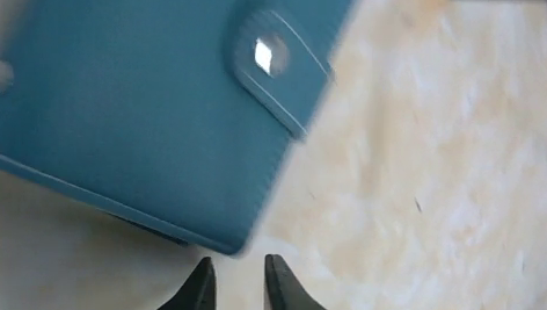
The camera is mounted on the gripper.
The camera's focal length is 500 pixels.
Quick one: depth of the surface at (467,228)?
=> I'd estimate 271 mm.
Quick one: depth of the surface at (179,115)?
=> I'd estimate 116 mm.
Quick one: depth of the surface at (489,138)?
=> I'd estimate 266 mm.
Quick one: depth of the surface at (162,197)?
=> I'd estimate 117 mm.
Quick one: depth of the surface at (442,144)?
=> I'd estimate 236 mm.
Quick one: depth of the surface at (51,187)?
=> I'd estimate 98 mm.
